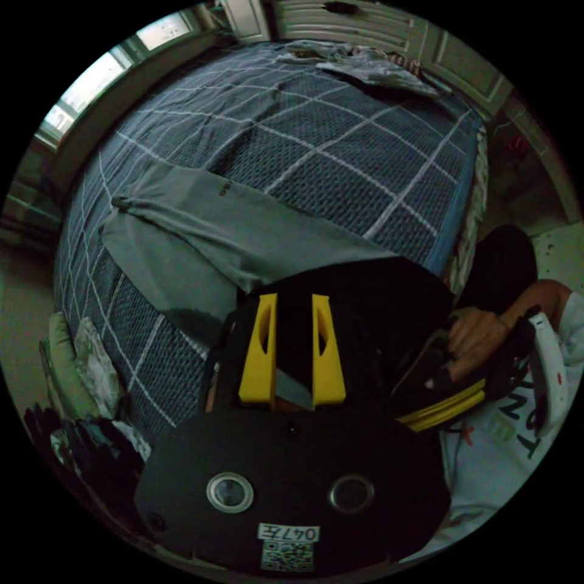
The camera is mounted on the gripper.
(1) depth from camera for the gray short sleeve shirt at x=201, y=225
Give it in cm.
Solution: About 25.8 cm
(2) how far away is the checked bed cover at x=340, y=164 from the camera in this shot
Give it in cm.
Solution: About 26.3 cm
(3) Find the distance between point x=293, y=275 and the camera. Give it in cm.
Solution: About 24.2 cm
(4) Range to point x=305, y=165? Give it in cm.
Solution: About 26.7 cm
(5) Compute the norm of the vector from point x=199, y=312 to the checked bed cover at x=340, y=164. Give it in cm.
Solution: About 36.7 cm
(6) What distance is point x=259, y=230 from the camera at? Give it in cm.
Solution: About 25.6 cm
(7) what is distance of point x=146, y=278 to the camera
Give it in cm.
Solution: About 25.7 cm
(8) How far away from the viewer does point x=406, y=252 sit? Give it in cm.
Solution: About 23.9 cm
